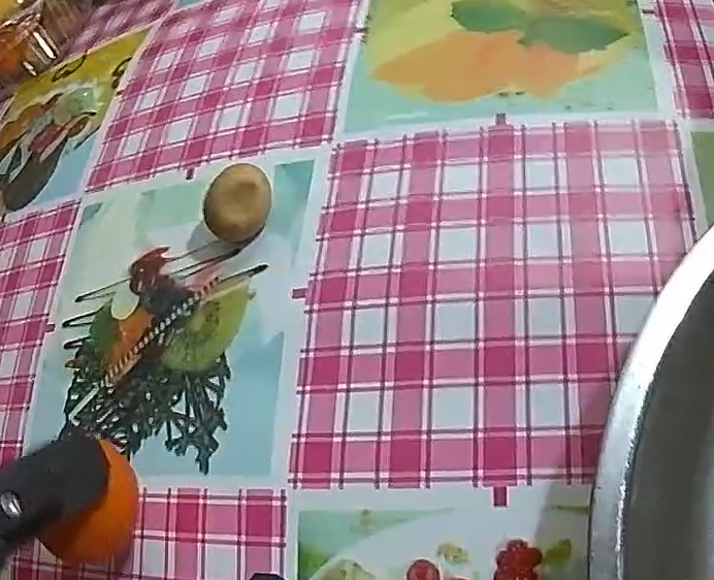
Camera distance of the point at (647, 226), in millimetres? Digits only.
185
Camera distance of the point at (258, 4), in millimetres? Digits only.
309
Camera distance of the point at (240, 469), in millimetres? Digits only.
191
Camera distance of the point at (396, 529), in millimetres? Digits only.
166
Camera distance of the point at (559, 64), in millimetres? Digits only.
227
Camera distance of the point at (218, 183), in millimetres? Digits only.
219
